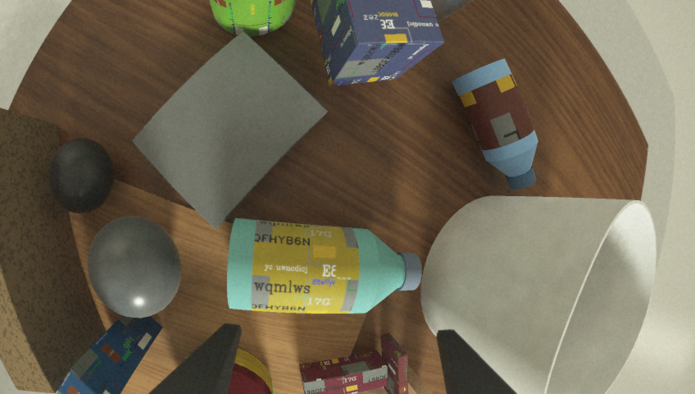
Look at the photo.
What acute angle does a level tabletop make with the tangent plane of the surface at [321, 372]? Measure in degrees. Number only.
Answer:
90
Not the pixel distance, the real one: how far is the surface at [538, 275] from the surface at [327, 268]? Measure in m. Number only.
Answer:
0.13
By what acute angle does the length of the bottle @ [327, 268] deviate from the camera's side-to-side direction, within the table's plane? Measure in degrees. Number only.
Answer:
6
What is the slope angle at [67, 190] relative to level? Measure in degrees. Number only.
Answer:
25
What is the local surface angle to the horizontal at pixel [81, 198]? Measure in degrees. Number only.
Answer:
49
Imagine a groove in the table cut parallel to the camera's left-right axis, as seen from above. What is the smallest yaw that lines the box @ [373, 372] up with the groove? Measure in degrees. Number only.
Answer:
4
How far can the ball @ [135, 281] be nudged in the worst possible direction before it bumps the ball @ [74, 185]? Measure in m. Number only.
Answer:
0.02
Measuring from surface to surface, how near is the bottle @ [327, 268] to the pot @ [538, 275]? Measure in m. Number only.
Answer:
0.03
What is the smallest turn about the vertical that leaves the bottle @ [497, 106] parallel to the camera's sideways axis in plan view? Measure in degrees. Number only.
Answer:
63
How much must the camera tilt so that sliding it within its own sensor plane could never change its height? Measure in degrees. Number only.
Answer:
15
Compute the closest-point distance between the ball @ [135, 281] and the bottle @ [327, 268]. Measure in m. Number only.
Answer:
0.04
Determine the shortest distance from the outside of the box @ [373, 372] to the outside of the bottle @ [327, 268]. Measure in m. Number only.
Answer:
0.06
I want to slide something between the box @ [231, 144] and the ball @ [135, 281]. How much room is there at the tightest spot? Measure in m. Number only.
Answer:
0.03
